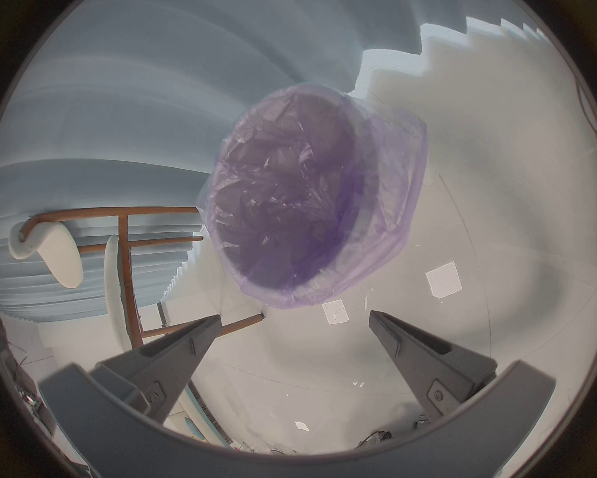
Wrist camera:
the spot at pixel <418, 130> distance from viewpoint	240 millimetres
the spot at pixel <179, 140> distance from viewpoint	276 millimetres
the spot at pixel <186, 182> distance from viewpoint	401 millimetres
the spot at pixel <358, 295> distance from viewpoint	343 millimetres
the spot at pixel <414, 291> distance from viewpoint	271 millimetres
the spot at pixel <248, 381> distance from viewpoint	668 millimetres
